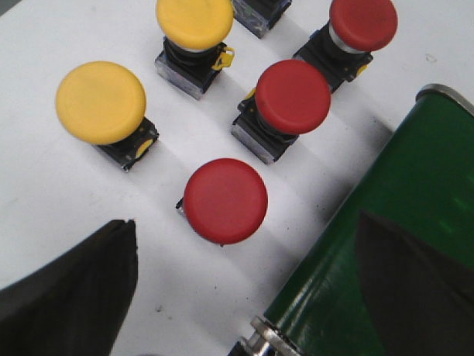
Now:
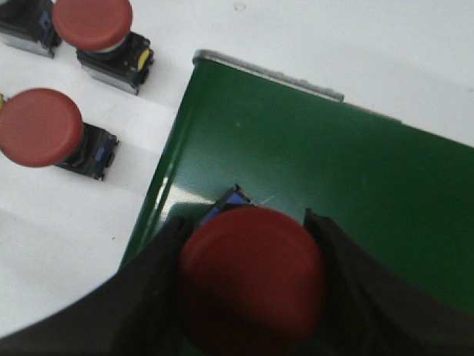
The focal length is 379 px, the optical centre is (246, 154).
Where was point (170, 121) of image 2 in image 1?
[341, 135]
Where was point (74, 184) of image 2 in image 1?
[242, 157]
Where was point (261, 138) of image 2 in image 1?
[472, 186]
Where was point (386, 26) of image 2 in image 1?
out of view
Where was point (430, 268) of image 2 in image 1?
out of view
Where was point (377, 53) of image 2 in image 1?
out of view
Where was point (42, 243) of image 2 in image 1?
hidden
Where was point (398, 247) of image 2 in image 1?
out of view
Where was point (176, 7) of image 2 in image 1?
hidden
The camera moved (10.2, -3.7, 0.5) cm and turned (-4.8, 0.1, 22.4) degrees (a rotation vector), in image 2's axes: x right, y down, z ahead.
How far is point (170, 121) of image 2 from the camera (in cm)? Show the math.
Match in image 1: (341, 135)
Lens distortion: small
With the camera's turn undone = (341, 135) rotated by (4.8, -0.1, -22.4) degrees = (321, 69)
Disparity in x = 321 − 170 = 151 px
Pixels from centre = 321 − 246 = 75 px
Depth = (focal length × move right − pixels from centre × move ahead) / disparity = (379 × 10.2 − 75 × 0.5) / 151 = (3865.8 − 37.5) / 151 = 3828.3 / 151 = 25.4 cm
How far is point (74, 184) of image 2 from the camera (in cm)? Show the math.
Match in image 1: (242, 157)
Lens distortion: small
With the camera's turn undone = (242, 157) rotated by (4.8, -0.1, -22.4) degrees = (237, 127)
Disparity in x = 237 − 74 = 163 px
Pixels from centre = 237 − 246 = -9 px
Depth = (focal length × move right − pixels from centre × move ahead) / disparity = (379 × 10.2 − (-9) × 0.5) / 163 = (3865.8 − (-4.5)) / 163 = 3870.3 / 163 = 23.7 cm
